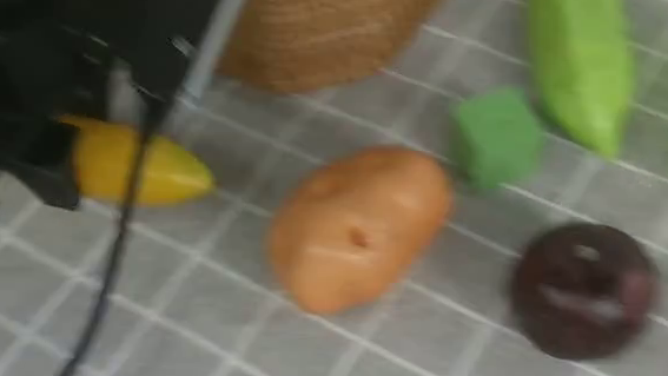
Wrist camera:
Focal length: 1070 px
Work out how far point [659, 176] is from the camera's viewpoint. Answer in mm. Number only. 564
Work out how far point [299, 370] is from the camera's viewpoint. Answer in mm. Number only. 502
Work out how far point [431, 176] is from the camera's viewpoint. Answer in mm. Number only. 503
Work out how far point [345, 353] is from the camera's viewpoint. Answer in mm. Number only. 507
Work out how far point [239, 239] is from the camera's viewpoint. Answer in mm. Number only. 544
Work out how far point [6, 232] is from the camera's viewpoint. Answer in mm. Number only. 549
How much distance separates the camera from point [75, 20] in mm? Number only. 427
